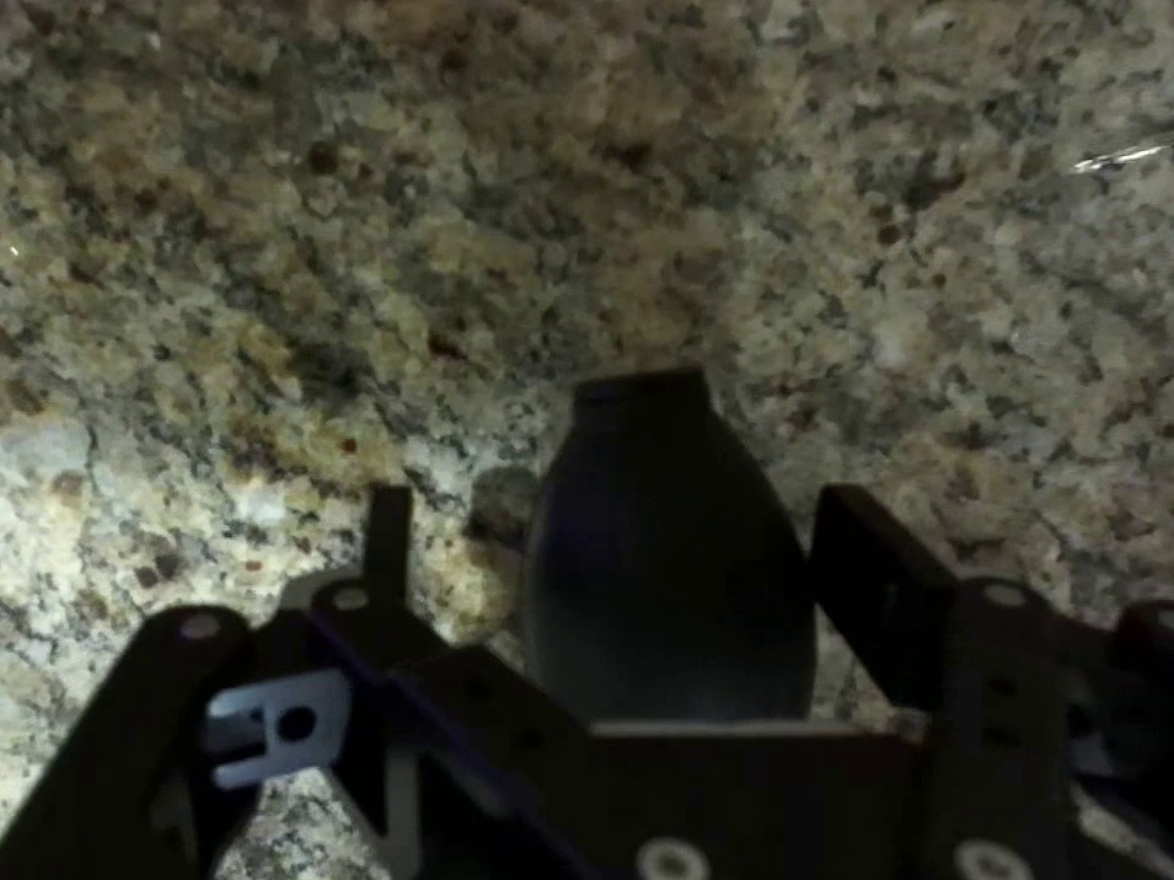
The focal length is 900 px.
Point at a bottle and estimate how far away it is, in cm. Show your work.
Pixel: (665, 600)
Opposite edges: (527, 551), (796, 541)
Size in the image = sqrt((796 - 527)^2 + (551 - 541)^2) = 269 px
Physical size ≈ 4.5 cm
Depth = focal length * physical size / size in the image = 900 * 4.5 / 269 = 15.1 cm
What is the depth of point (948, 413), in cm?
19.7
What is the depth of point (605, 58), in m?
0.187
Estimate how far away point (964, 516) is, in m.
0.199
